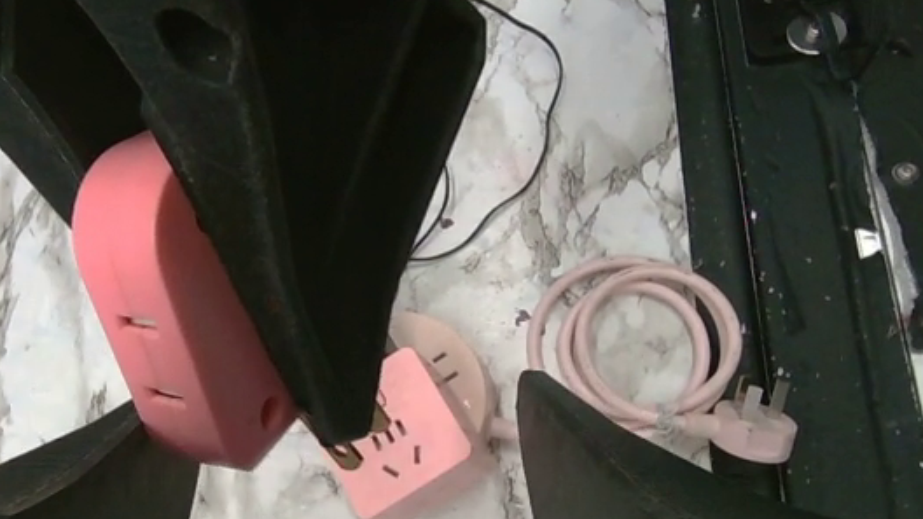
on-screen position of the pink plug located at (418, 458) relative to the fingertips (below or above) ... below
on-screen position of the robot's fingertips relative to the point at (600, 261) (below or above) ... below
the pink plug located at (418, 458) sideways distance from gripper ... right by 1.8 cm
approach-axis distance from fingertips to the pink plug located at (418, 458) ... 5.7 cm
